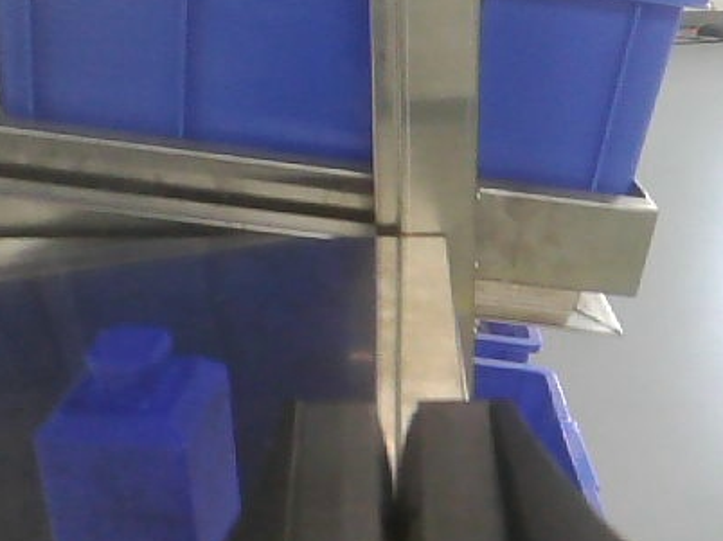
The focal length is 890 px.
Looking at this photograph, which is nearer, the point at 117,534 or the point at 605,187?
the point at 117,534

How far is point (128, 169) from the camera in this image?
598 millimetres

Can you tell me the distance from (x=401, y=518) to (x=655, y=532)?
147.2 cm

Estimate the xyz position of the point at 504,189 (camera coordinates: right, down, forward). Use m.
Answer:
(0.097, -0.055, 0.595)

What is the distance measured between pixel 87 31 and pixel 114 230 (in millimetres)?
136

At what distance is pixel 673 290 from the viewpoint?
216.8 cm

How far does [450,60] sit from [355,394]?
214 millimetres

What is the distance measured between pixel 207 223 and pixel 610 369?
4.793 ft

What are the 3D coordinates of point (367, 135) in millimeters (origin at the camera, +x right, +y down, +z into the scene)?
(4, -92, 602)

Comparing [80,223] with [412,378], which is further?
[80,223]

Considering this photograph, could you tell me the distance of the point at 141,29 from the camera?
583 mm

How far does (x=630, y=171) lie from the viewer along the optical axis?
61.6cm

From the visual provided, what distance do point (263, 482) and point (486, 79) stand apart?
1.706ft

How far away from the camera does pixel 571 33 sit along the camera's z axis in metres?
0.571

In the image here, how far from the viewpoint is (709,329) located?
198.6cm

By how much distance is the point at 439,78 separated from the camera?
0.513 metres

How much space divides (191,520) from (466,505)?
0.640ft

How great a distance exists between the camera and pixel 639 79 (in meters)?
0.582

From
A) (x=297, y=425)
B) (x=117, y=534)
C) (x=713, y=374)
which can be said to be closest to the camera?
(x=297, y=425)

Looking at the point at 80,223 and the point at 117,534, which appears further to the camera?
the point at 80,223

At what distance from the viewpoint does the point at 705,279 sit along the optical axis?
7.240 ft

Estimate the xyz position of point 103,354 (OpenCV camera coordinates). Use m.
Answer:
(-0.077, 0.025, 0.271)

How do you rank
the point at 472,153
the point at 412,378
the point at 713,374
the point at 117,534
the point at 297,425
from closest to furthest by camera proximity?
the point at 297,425 < the point at 117,534 < the point at 412,378 < the point at 472,153 < the point at 713,374
